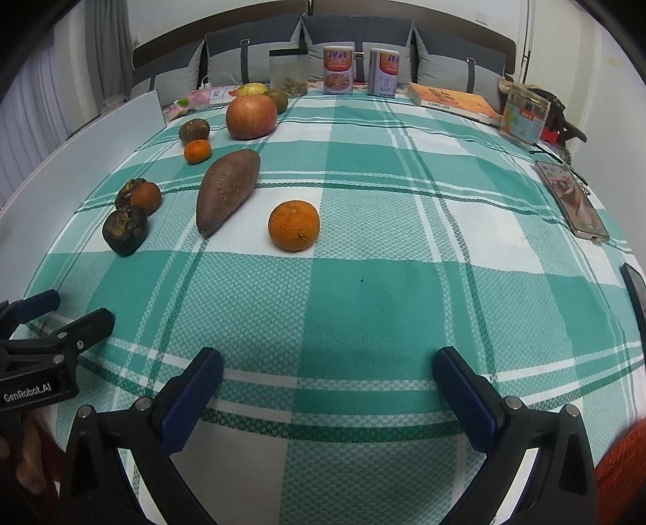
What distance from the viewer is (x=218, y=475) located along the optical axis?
0.07 metres

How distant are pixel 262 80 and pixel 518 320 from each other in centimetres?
143.8

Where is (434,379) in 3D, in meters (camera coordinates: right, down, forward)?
(0.051, 0.048, 0.103)

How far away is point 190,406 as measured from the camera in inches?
2.84

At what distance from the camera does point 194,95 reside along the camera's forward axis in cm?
40.0

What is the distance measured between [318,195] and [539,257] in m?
0.20

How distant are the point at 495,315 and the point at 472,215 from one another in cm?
9.5

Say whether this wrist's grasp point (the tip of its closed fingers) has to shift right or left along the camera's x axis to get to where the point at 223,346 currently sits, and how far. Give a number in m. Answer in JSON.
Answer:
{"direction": "left", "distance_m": 0.053}

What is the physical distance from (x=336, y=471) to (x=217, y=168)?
0.657 feet

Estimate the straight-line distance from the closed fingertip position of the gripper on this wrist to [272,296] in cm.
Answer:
4.0

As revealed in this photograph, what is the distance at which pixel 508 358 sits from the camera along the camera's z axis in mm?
106

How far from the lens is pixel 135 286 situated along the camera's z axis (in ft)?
0.45

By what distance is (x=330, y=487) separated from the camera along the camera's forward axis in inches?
2.94

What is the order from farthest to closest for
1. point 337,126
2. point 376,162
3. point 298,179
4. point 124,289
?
1. point 337,126
2. point 376,162
3. point 298,179
4. point 124,289

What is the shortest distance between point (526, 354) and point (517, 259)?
7.9 cm

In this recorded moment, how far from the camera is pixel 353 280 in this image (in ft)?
0.46

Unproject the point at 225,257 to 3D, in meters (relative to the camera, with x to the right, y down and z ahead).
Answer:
(-0.065, -0.013, 0.150)

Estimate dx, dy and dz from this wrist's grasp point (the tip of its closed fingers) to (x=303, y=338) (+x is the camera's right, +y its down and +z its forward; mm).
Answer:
(-12, -7, -11)

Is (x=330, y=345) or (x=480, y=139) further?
(x=480, y=139)

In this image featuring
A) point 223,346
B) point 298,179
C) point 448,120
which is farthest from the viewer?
point 448,120

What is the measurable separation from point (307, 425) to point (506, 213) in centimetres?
23.4

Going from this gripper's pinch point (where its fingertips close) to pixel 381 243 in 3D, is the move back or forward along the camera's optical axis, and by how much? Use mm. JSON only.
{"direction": "forward", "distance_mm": 27}

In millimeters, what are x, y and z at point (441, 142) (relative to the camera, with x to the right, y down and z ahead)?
(154, -181, 272)

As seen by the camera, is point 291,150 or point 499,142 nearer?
point 291,150

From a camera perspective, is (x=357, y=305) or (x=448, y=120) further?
(x=448, y=120)

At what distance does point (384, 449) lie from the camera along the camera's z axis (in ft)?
0.28

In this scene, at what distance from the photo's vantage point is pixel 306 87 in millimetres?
431
